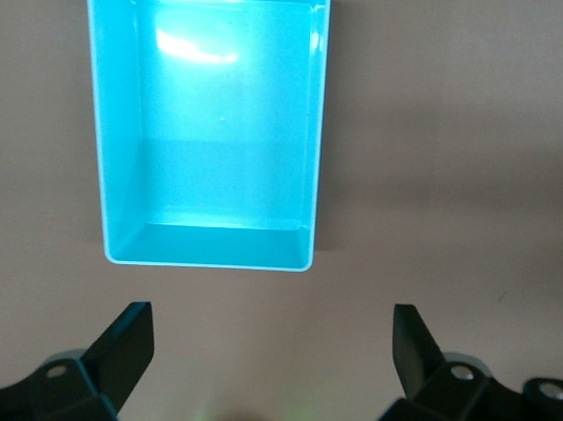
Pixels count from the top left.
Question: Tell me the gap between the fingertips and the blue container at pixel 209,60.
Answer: Approximately 16.6in.

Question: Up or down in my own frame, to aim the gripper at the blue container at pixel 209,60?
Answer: Up.

